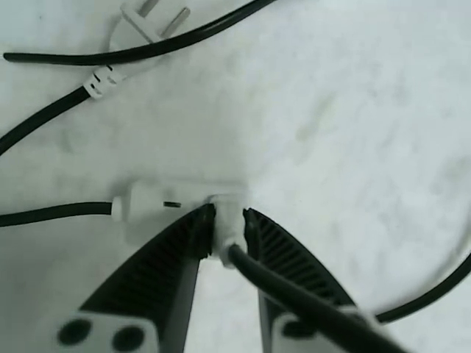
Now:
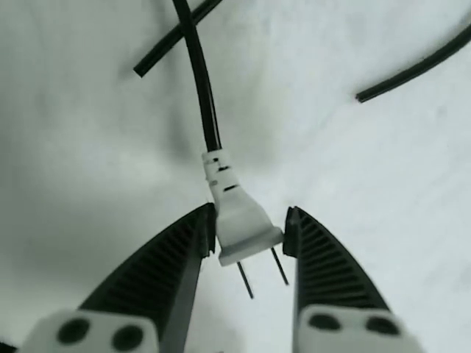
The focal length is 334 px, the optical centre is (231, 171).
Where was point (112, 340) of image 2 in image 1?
on the gripper
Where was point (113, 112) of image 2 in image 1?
hidden
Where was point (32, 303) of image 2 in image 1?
out of view
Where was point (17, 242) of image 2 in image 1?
out of view
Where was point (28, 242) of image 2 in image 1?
out of view
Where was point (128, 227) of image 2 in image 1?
out of view
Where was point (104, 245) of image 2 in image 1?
out of view
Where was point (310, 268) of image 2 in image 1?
on the gripper
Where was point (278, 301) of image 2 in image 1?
out of view
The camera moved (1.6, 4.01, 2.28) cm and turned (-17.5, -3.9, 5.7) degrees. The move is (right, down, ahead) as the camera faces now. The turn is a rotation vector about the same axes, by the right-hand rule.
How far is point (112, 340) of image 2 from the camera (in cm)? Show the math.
Match in image 1: it moves with the camera, so can't triangulate
Depth by eye ~ 7.0 cm
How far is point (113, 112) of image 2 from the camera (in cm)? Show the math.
Match in image 1: hidden, so can't triangulate
Depth by eye ~ 13.8 cm
